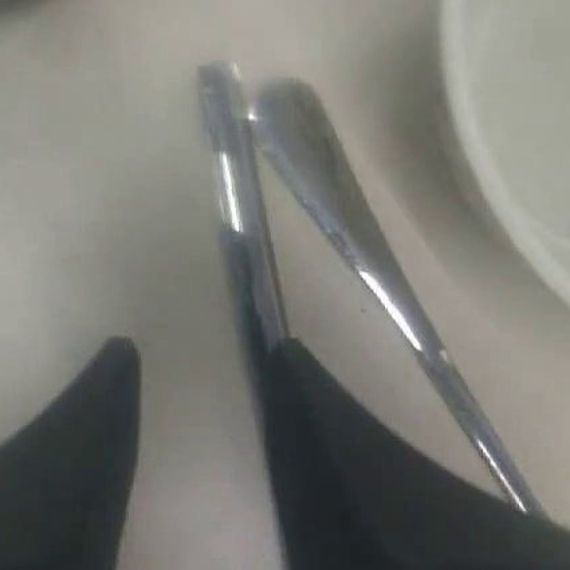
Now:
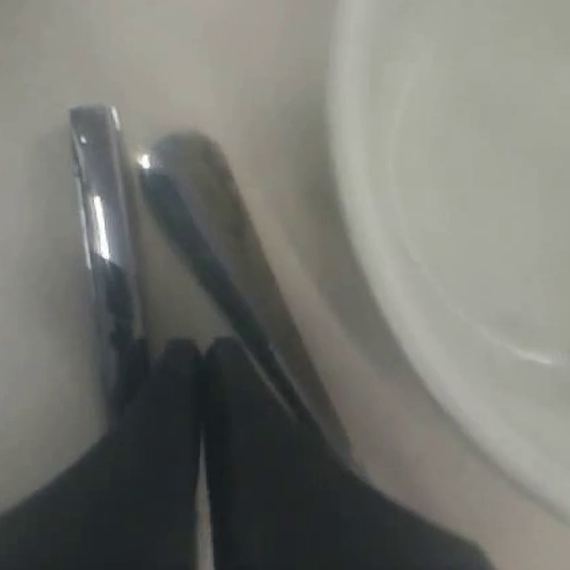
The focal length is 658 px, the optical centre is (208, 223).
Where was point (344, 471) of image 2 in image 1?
on the gripper
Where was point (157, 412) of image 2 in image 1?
on the gripper
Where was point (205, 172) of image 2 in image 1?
[306, 116]
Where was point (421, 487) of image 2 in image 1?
[494, 373]
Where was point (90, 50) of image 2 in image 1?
[208, 17]
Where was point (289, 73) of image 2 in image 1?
[373, 30]
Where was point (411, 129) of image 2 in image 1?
[482, 73]
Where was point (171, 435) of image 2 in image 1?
on the gripper
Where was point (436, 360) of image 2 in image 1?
[525, 237]
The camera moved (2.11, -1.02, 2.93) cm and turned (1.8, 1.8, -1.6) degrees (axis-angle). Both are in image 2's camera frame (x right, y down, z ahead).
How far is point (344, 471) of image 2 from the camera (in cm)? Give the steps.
Match in image 1: it moves with the camera, so can't triangulate
Depth by eye ≈ 7.2 cm
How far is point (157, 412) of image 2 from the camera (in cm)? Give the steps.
Match in image 1: it moves with the camera, so can't triangulate
Depth by eye ≈ 8.7 cm
